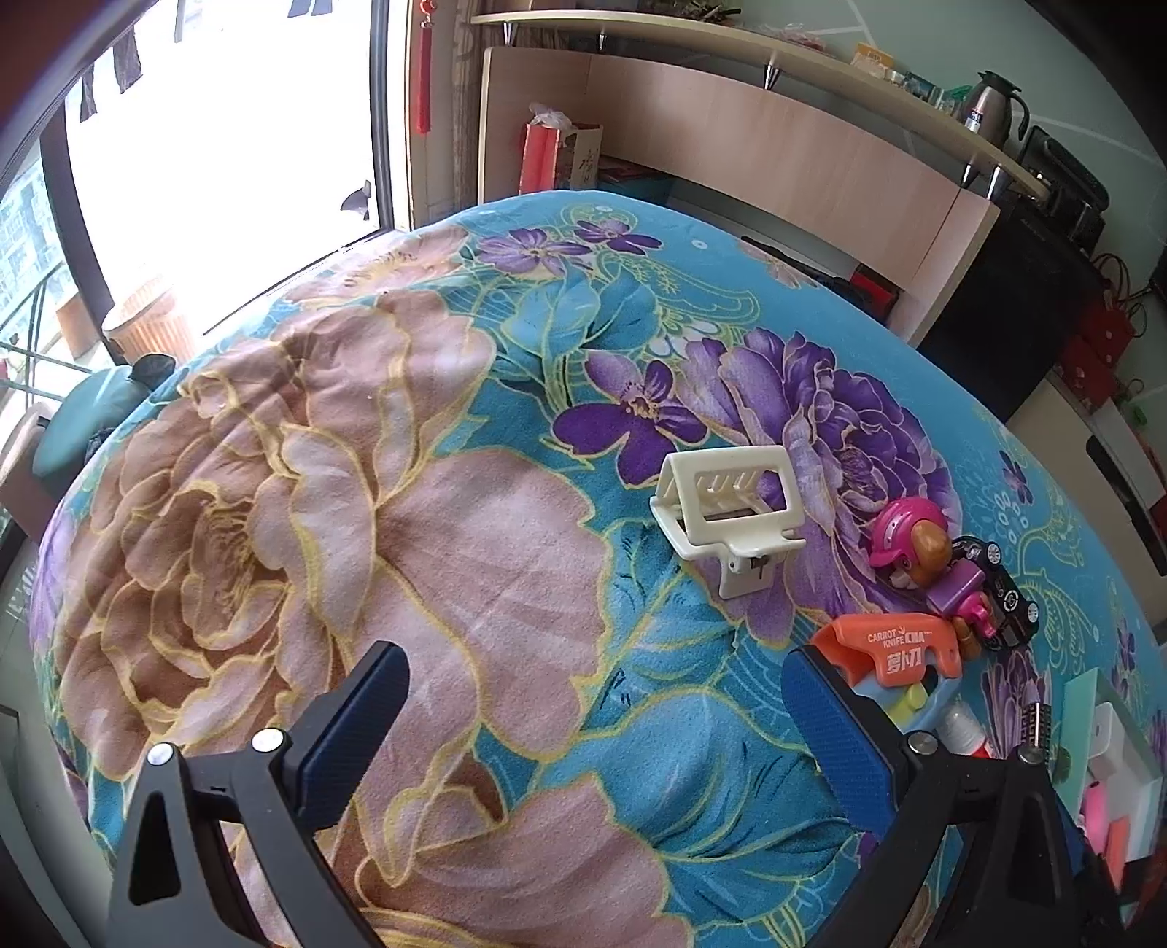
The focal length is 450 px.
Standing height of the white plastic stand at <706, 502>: 29 millimeters
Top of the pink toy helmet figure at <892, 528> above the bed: 31 millimeters
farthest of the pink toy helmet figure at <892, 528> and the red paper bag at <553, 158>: The red paper bag
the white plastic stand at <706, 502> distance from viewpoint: 150 millimeters
